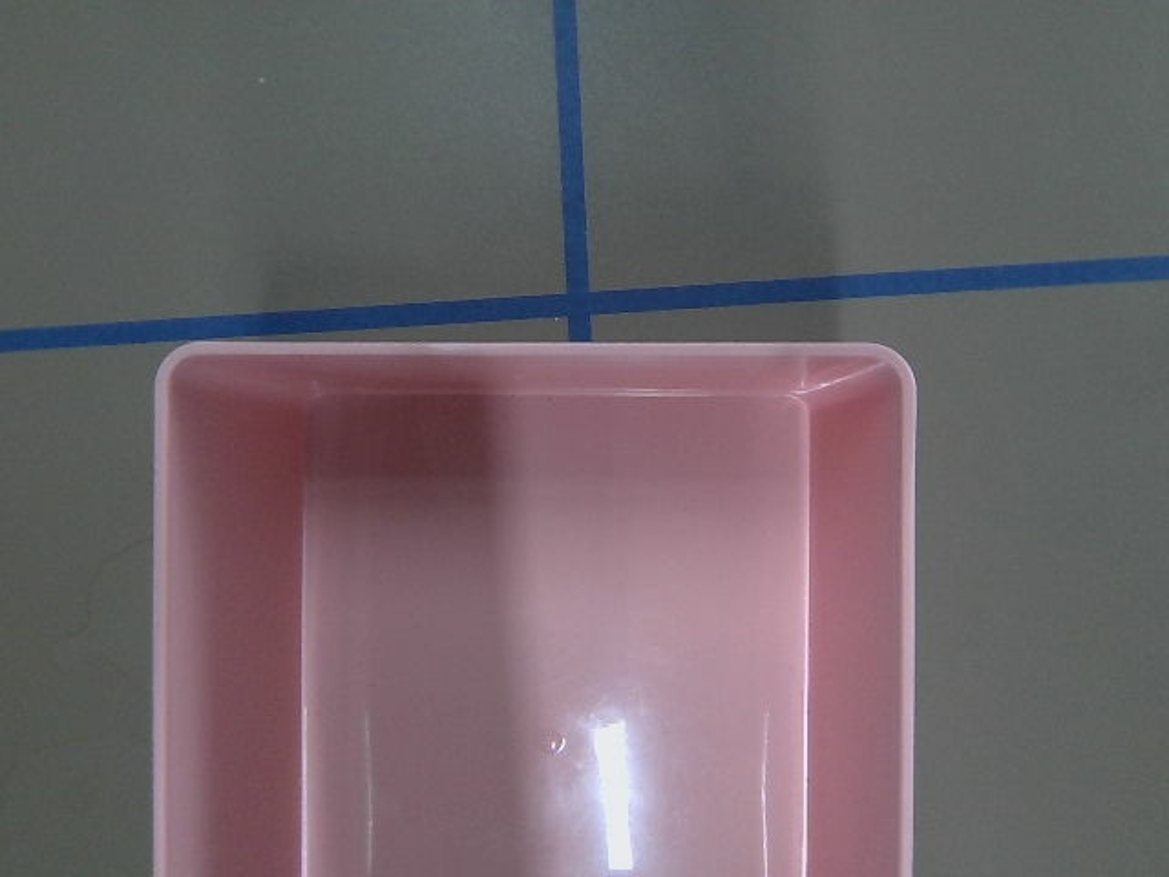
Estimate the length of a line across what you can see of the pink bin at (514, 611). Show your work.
Physical size ≈ 24.4 cm
Opposite edges: (156, 610), (912, 610)
Apparent size = 912 − 156 = 756 px
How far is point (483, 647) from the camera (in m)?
0.369
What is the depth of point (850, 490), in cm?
31.4
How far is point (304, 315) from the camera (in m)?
0.376
